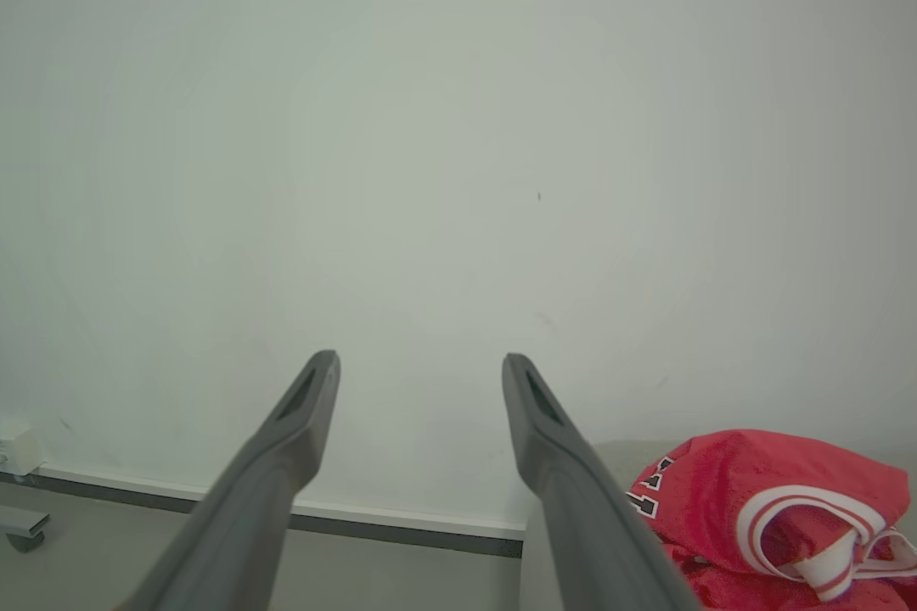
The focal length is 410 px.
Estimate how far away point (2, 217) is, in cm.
66.0
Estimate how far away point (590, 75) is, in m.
0.45
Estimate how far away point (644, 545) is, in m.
0.06
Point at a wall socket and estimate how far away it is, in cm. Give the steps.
Pixel: (8, 440)
Endpoints: (7, 422), (19, 474)
Apparent size = sqrt((19 - 7)^2 + (474 - 422)^2) = 53 px
True size ≈ 11.1 cm
Depth = focal length * true size / apparent size = 410 * 11.1 / 53 = 85.9 cm
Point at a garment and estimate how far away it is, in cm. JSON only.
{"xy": [771, 507], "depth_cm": 22.8}
